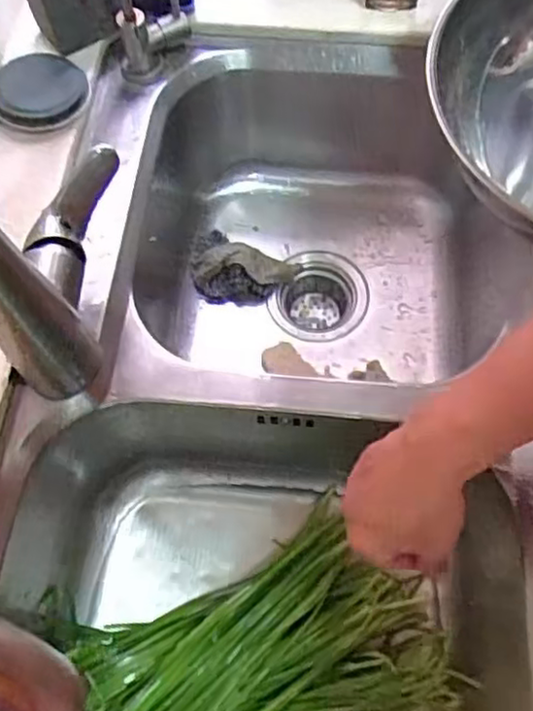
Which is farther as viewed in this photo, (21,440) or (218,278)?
(218,278)

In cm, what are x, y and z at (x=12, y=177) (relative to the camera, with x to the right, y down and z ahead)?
(-22.2, -15.6, 59.6)

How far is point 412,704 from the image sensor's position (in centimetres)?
57.3

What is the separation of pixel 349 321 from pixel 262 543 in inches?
10.16

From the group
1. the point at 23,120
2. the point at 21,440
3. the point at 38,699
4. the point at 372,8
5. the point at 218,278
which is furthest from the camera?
the point at 218,278

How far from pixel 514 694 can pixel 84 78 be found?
2.119 feet

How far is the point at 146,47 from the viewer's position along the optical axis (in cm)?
63.9

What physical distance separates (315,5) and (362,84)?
0.306 ft

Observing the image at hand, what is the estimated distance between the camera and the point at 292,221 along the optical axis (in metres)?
0.808

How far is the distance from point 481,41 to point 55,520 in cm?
56.5

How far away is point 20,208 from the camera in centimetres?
58.8

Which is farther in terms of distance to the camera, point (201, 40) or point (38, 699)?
point (201, 40)

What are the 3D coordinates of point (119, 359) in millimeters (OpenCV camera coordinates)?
(-118, 3, 558)

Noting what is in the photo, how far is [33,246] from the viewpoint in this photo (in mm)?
484

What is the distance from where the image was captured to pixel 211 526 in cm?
66.8

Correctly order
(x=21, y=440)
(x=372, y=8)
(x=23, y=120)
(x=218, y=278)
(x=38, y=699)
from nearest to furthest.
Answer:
1. (x=38, y=699)
2. (x=21, y=440)
3. (x=23, y=120)
4. (x=372, y=8)
5. (x=218, y=278)

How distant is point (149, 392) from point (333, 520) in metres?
0.236

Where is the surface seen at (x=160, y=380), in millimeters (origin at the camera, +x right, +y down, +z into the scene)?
(-83, 19, 546)

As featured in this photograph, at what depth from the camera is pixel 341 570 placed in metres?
0.638

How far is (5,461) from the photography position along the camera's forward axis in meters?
0.509

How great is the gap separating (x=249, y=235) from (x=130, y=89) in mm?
215

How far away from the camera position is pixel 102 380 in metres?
0.547

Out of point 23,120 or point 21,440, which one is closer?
point 21,440
